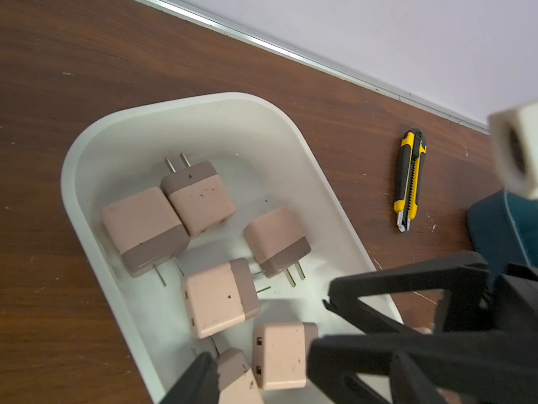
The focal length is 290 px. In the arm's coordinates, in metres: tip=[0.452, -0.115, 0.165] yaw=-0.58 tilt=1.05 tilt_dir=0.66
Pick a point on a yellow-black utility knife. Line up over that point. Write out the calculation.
Yellow-black utility knife: at (412, 148)
Where the gripper would land: (199, 360)
Offset right in the image ≈ 0.244 m
Offset up in the image ≈ 0.240 m
Image right, in the arm's axes = (cos(yaw), sin(yaw)) = (cos(-0.58), sin(-0.58)) = (0.836, -0.548)
Image up, in the arm's axes = (-sin(yaw), cos(yaw)) = (0.548, 0.836)
Move = offset right * image right + offset up * image up = 0.244 * (0.836, -0.548) + 0.240 * (0.548, 0.836) = (0.336, 0.067) m
Target = tip + move = (0.452, -0.115) + (0.336, 0.067) = (0.788, -0.048) m
Length of the move = sqrt(0.336^2 + 0.067^2) = 0.343 m
Already lined up (within 0.02 m)? 0.343 >= 0.02, so no
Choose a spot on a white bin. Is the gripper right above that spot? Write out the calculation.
White bin: at (231, 130)
Where the gripper would land: (199, 360)
Offset right in the image ≈ -0.006 m (measured parallel to the ground, though from here the point appears right of the landing spot)
Offset up in the image ≈ 0.163 m
Image right, in the arm's axes = (cos(yaw), sin(yaw)) = (cos(-0.58), sin(-0.58)) = (0.836, -0.548)
Image up, in the arm's axes = (-sin(yaw), cos(yaw)) = (0.548, 0.836)
Move = offset right * image right + offset up * image up = -0.006 * (0.836, -0.548) + 0.163 * (0.548, 0.836) = (0.084, 0.140) m
Target = tip + move = (0.452, -0.115) + (0.084, 0.140) = (0.536, 0.025) m
Length of the move = sqrt(0.084^2 + 0.140^2) = 0.163 m
Lined up (within 0.02 m)? 0.163 >= 0.02, so no
